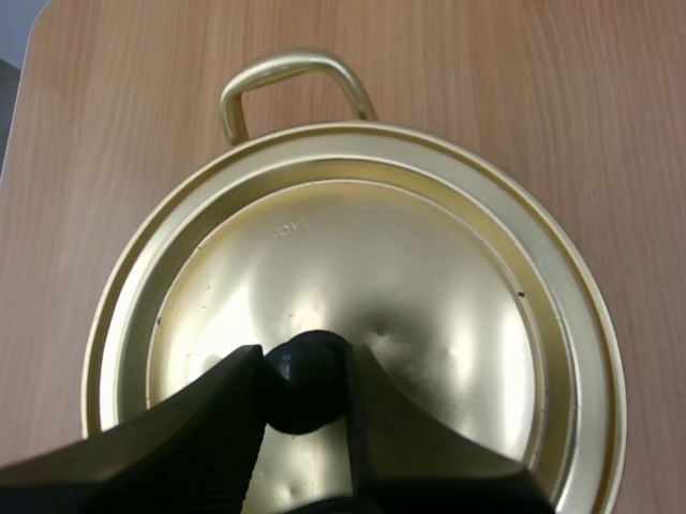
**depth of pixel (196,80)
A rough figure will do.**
roughly 24 cm

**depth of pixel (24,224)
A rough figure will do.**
roughly 25 cm

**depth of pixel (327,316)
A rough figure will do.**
roughly 14 cm

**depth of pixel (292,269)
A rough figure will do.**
roughly 14 cm

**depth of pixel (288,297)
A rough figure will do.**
roughly 14 cm

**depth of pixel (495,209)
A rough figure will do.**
roughly 13 cm

